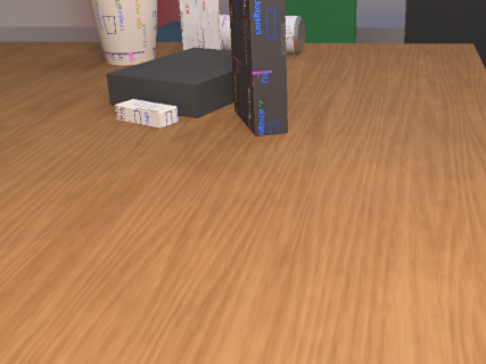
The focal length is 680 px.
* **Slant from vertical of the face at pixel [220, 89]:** 0 deg
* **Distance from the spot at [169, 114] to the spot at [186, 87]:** 0.04 m
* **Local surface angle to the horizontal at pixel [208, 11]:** 90 deg
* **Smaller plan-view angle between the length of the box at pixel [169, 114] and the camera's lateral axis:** 37 deg
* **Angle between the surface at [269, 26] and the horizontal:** 90 deg
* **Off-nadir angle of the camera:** 68 deg
